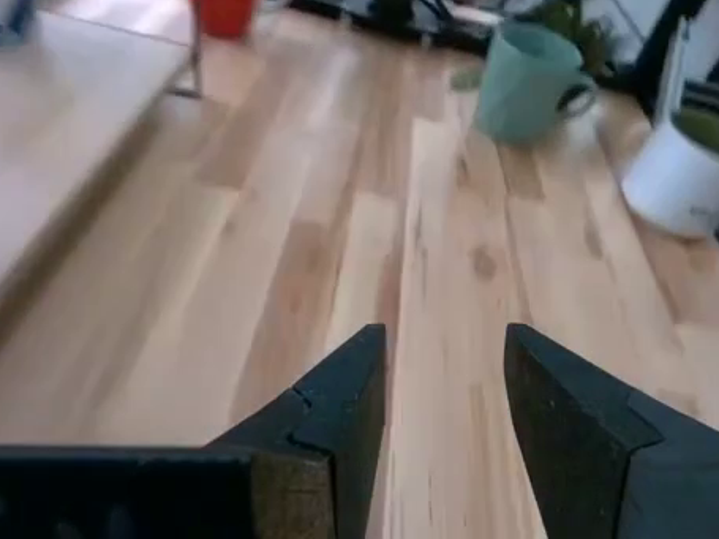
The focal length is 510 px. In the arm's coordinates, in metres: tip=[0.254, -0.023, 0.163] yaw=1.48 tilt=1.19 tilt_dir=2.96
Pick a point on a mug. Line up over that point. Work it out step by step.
Mug: pixel (703, 173)
Spot straight below the gripper: below the image
Error right in the image ≈ 0.270 m
Error up in the image ≈ 0.305 m
Image right, in the arm's axes = (cos(yaw), sin(yaw)) = (cos(1.48), sin(1.48)) = (0.091, 0.996)
Image up, in the arm's axes = (-sin(yaw), cos(yaw)) = (-0.996, 0.091)
Move = error right × image right + error up × image up = 0.270 × (0.091, 0.996) + 0.305 × (-0.996, 0.091) = (-0.279, 0.297) m
Goal = tip + move = (0.254, -0.023) + (-0.279, 0.297) = (-0.025, 0.274) m
Length of the move = √((-0.279)² + 0.297²) = 0.407 m
Lined up already (within 0.02 m)? 0.407 ≥ 0.02, so no
